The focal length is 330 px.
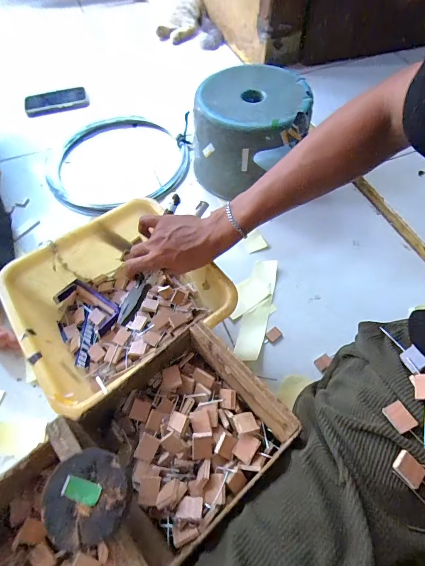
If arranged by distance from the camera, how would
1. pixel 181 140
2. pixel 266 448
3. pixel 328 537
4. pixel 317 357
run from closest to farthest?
pixel 328 537
pixel 266 448
pixel 317 357
pixel 181 140

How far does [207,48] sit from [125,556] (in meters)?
1.180

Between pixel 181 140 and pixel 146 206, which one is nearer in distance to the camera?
pixel 146 206

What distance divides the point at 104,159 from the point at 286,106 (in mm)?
441

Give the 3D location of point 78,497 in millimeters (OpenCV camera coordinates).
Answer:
(-98, 158, 239)

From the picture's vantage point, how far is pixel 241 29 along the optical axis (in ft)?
2.957

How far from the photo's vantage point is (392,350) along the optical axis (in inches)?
14.22

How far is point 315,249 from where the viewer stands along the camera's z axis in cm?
62.8

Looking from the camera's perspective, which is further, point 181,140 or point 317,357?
point 181,140

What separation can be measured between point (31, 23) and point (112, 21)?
0.262m

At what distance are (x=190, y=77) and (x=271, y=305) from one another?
3.013ft

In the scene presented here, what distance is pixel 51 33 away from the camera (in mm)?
1115

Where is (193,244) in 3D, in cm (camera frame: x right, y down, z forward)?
(-2.6, -5.1, 43.4)

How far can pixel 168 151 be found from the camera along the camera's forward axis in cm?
81.6

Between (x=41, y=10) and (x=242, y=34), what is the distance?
27.63 inches

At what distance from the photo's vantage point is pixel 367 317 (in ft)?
1.796

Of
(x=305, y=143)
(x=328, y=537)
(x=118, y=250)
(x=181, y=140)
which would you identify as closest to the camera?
(x=328, y=537)

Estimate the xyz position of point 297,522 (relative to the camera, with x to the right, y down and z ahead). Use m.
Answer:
(0.067, 0.189, 0.257)

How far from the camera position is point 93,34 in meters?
1.153

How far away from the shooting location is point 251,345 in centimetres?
51.5

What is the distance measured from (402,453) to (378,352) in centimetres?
11.4

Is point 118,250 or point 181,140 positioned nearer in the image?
point 118,250

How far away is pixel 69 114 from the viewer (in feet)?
2.762
